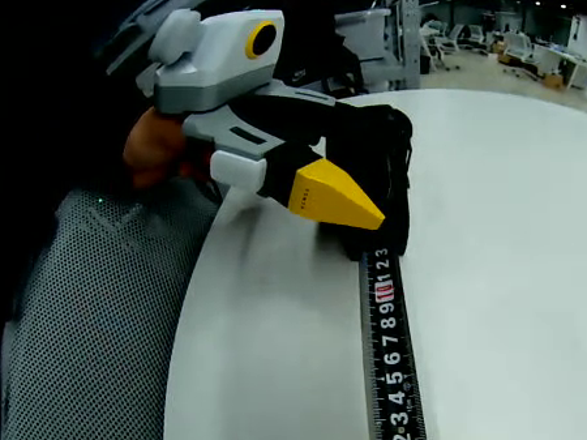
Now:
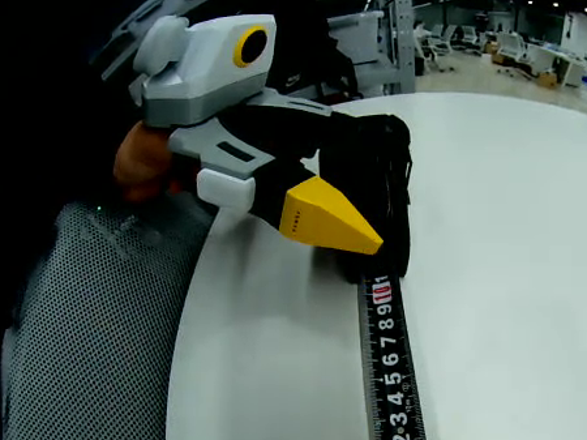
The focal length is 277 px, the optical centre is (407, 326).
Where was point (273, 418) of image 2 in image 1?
[272, 404]
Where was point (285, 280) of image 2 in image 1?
[287, 268]
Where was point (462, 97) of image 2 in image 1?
[466, 94]
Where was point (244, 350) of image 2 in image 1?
[245, 337]
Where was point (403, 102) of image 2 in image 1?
[408, 98]
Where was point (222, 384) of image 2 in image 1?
[222, 370]
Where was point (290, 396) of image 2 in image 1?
[290, 382]
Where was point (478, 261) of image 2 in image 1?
[479, 253]
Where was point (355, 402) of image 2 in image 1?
[355, 389]
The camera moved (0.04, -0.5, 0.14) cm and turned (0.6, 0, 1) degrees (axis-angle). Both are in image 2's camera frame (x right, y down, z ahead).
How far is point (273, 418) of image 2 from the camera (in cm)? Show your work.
In image 1: (272, 404)
Lens distortion: too large to triangulate
Depth ~ 13.3 cm
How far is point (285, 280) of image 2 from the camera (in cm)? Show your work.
In image 1: (287, 268)
Lens distortion: too large to triangulate
Depth ~ 17.0 cm
